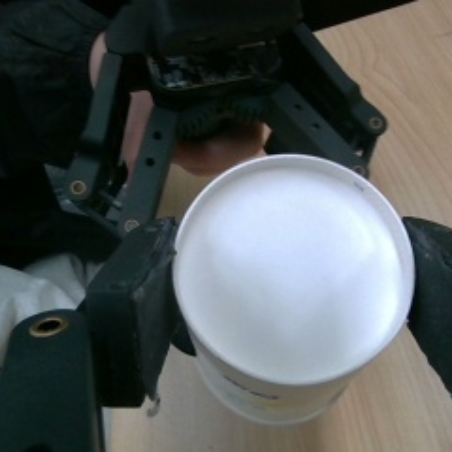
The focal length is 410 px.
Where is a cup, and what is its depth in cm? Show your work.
Pixel: (292, 264)
Opposite edges: (199, 195), (366, 362)
Span in the image = √((366 - 199)² + (362 - 195)²) = 236 px
Real span ≈ 4.9 cm
Depth = focal length · real span / span in the image = 410 · 4.9 / 236 = 8.5 cm
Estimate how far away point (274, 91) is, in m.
0.158
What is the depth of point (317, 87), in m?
0.171
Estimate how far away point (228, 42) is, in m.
0.138
